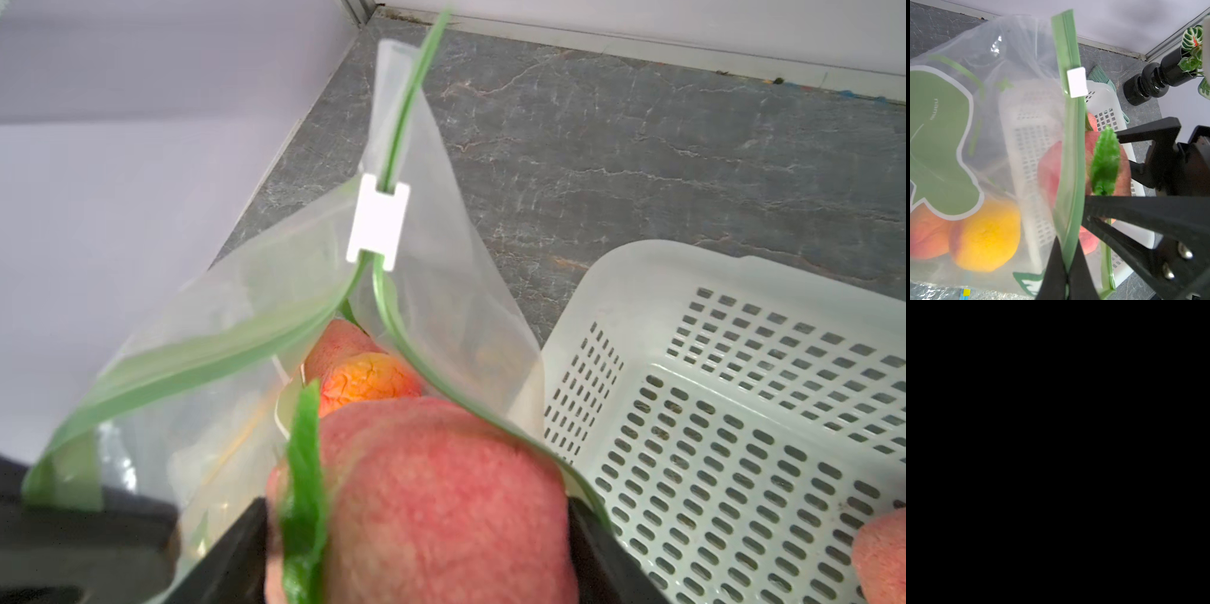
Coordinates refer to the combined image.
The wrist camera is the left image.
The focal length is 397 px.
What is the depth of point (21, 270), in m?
0.452
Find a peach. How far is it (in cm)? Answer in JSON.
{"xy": [431, 524], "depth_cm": 6.6}
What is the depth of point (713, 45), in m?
0.343
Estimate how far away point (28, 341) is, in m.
0.485
